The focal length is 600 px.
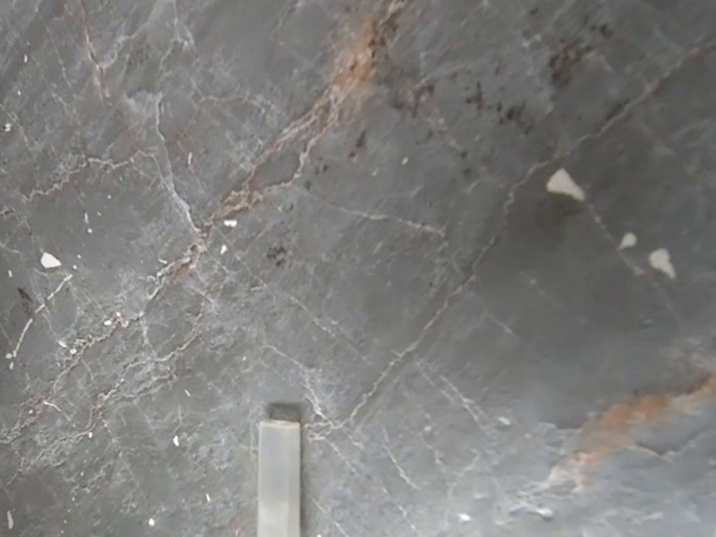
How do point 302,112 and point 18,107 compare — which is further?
point 18,107

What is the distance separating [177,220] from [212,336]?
3.4 cm

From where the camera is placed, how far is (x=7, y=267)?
208mm

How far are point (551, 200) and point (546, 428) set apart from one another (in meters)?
0.049

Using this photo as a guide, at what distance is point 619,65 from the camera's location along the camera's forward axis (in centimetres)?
13.9

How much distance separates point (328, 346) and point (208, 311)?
0.040 metres

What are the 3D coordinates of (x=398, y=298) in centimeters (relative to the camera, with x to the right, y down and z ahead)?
(0.9, 0.8, 15.7)

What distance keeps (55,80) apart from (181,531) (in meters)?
0.144

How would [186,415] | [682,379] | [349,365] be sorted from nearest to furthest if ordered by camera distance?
[682,379] → [349,365] → [186,415]

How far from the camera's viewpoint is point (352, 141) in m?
0.160

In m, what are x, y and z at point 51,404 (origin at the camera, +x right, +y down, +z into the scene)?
(-0.112, 0.046, 0.203)

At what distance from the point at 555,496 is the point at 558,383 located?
26 millimetres

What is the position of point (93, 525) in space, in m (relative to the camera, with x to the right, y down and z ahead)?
(-0.097, 0.087, 0.199)

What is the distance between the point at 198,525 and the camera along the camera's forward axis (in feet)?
0.596

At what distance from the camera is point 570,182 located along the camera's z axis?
0.468 ft

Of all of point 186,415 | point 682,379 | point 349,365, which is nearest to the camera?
point 682,379

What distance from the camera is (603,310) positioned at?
14.1 centimetres

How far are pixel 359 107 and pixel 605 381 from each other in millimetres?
84

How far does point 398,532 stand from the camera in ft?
0.519

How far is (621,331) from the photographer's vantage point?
0.140m

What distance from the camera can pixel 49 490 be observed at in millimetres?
206

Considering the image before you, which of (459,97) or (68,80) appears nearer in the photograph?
(459,97)

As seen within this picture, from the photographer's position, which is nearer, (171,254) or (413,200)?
(413,200)
